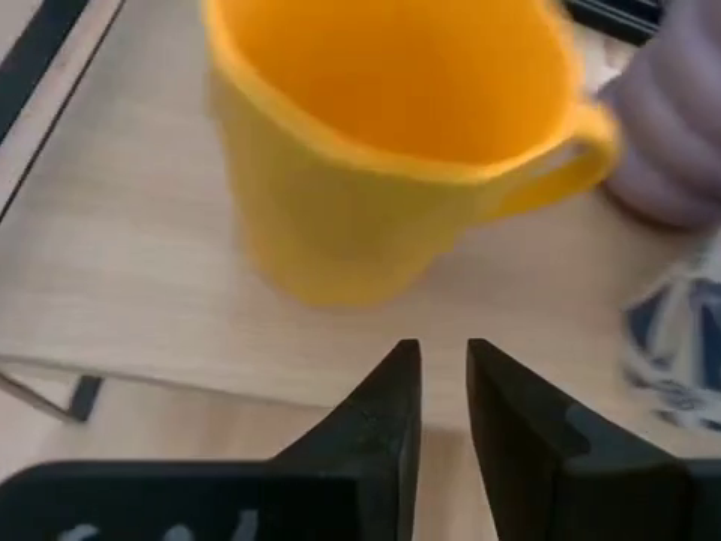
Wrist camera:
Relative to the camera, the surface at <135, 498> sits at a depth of 3.6 cm.
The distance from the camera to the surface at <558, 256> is 21.9 cm.
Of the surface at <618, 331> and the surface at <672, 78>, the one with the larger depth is the surface at <618, 331>.
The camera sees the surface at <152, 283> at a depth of 17.4 cm.
